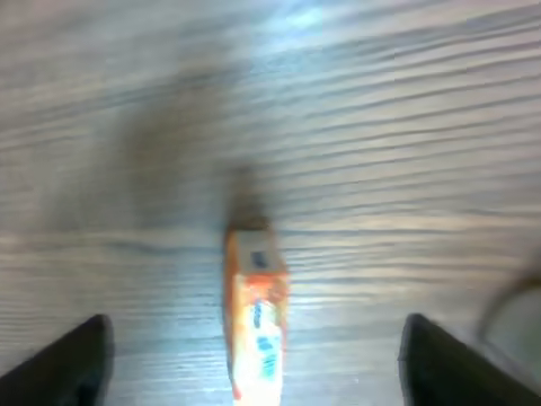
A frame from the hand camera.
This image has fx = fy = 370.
- pixel (73, 379) depth from viewpoint: 7.6 cm.
- deeper of pixel (528, 308) and pixel (161, 34): Pixel (528, 308).
- pixel (225, 152) vs pixel (258, 361) farther: Pixel (225, 152).
